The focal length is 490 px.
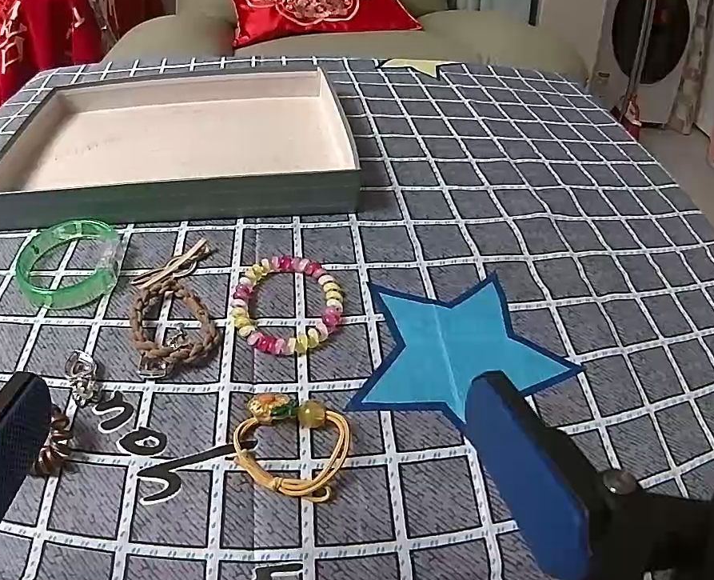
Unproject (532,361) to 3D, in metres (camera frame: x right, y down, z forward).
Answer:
(0.102, 0.042, 0.270)

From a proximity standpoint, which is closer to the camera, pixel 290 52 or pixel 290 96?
pixel 290 96

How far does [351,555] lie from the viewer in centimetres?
18.7

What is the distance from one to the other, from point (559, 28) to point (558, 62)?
1.606ft

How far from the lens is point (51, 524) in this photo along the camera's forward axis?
0.171 metres

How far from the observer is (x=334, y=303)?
0.917 feet

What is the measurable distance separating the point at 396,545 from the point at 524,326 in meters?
0.153

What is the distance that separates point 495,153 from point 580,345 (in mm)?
224

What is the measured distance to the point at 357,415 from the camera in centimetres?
23.8

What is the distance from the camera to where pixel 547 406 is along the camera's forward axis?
249 mm

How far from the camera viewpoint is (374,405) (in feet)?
0.795

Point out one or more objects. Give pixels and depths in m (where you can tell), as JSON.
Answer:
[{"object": "matt woven tablecloth", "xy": [510, 203], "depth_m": 0.377}, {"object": "rough braided cord bracelet", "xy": [174, 327]}, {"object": "tray", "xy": [174, 195], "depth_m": 0.311}, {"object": "translucent glossy green bangle", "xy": [68, 263]}]

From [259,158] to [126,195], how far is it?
12.3 cm

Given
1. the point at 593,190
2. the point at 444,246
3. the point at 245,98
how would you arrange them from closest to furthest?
the point at 444,246 → the point at 593,190 → the point at 245,98

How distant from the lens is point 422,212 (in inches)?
14.18

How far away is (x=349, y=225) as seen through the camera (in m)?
0.341

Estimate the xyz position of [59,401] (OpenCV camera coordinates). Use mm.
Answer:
(-151, 62, 218)

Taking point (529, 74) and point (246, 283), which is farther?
point (529, 74)
